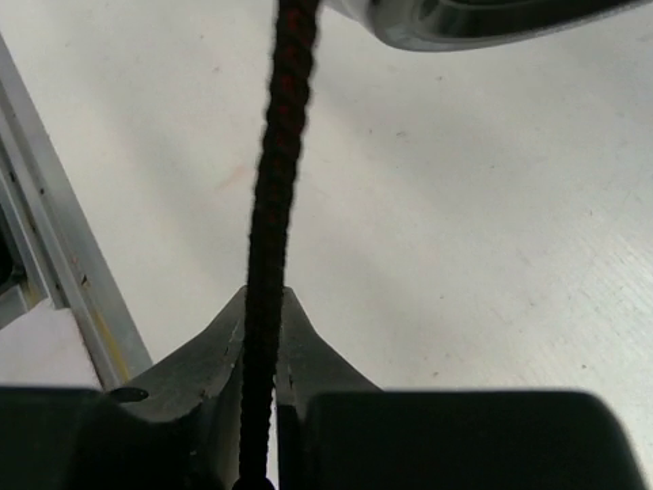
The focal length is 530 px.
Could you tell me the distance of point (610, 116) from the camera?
0.31 meters

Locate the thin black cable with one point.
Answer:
[277, 152]

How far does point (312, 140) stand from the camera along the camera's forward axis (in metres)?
0.34

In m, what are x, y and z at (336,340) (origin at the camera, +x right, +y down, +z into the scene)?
(0.005, 0.053, 0.300)

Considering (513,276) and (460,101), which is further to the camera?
(460,101)

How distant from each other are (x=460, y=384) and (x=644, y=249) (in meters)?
0.12

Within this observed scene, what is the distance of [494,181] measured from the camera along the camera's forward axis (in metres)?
0.31

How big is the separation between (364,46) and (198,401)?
33.0 centimetres

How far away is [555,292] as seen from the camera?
28.7 cm

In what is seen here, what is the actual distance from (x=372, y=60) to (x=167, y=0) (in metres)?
0.18

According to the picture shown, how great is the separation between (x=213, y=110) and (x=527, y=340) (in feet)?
0.81

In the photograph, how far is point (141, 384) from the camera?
0.08m

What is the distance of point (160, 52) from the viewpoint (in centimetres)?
39.2

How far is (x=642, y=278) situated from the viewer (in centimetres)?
28.2

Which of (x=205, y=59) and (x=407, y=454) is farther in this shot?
(x=205, y=59)

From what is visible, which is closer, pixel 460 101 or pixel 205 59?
pixel 460 101

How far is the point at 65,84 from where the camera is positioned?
40.1 centimetres

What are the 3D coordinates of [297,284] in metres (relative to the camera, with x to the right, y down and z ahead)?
(-0.017, 0.023, 0.314)
